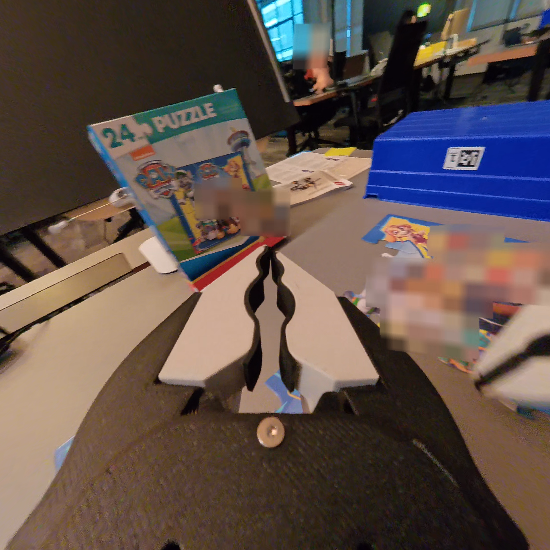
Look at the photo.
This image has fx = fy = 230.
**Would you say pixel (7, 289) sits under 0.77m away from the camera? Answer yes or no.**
no

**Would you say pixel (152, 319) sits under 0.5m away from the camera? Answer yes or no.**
yes

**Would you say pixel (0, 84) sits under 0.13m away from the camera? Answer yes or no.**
no

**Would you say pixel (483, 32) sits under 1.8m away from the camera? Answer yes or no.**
no

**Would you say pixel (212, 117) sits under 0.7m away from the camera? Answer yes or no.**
yes

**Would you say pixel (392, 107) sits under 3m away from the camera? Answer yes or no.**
yes

